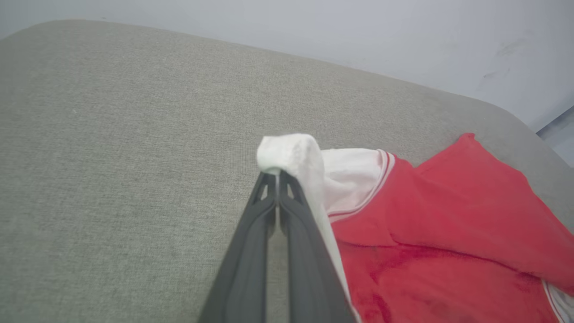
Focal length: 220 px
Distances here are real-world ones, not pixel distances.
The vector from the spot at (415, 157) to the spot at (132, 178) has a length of 31.4 cm.
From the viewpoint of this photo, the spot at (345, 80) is 38.4 cm away.
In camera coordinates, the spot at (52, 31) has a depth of 30.7 cm.
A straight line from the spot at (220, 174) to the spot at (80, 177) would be 10.9 cm long.
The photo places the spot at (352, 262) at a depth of 17.1 cm.
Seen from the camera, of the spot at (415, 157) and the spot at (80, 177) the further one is the spot at (415, 157).
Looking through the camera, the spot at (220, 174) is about 19.9 cm away.
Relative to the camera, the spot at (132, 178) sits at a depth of 17.9 cm.
